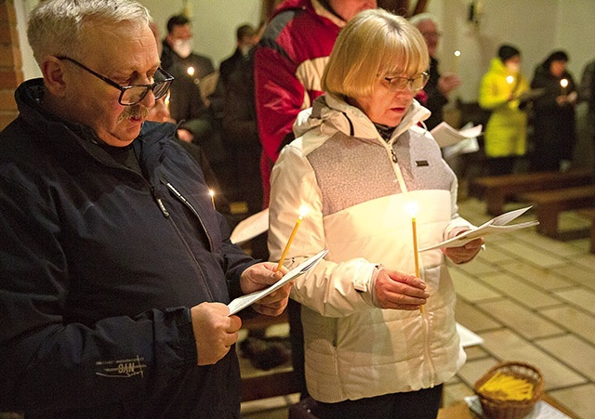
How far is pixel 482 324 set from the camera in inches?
137

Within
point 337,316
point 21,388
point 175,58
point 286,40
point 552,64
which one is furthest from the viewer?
point 552,64

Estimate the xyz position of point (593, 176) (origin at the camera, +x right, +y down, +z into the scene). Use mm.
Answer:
(2946, -333, 5789)

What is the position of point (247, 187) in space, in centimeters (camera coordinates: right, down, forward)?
(-27, -12, 316)

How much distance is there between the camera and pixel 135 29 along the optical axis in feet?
3.71

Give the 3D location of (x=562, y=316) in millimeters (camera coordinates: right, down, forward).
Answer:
(1618, 652, 3547)

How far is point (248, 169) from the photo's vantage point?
10.4ft

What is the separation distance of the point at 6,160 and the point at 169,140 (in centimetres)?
41

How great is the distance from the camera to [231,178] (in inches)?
146

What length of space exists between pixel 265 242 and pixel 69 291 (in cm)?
130

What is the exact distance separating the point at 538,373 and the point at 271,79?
1514mm

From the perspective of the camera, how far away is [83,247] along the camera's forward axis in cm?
108

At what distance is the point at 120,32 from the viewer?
1.11 meters

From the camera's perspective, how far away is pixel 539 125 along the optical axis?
20.3 feet

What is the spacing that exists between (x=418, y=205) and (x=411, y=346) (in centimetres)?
40

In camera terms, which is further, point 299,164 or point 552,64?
point 552,64

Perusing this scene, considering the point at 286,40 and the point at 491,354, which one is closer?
the point at 286,40

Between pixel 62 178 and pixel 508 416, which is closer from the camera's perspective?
pixel 62 178

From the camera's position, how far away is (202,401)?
4.07 ft

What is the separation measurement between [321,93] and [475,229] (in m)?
0.86

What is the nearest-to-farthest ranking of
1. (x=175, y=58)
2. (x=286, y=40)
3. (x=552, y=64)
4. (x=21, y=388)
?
(x=21, y=388) → (x=286, y=40) → (x=175, y=58) → (x=552, y=64)

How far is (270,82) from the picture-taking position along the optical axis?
2086mm

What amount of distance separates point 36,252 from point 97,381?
254 mm
